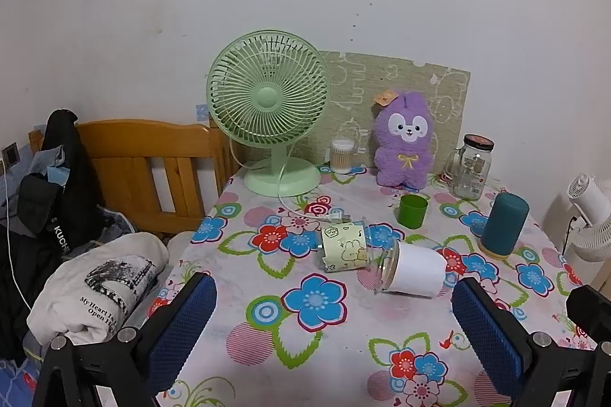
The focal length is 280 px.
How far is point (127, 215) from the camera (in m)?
0.77
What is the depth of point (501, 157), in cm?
70.6
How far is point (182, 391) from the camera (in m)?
0.21
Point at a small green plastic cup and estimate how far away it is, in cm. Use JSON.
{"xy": [414, 211], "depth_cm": 48.3}
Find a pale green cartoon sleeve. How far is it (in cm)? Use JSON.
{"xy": [344, 246], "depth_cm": 37.0}
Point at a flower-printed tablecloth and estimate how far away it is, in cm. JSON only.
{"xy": [312, 369], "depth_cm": 26.1}
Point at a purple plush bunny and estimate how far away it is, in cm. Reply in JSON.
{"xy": [403, 142], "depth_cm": 59.6}
